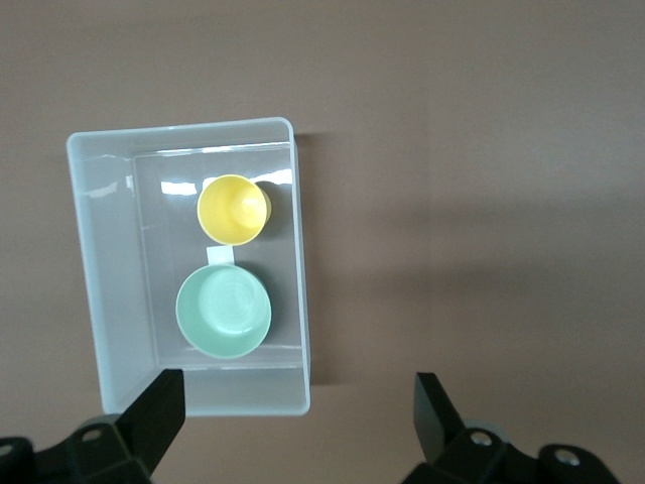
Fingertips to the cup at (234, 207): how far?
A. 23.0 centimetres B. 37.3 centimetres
B
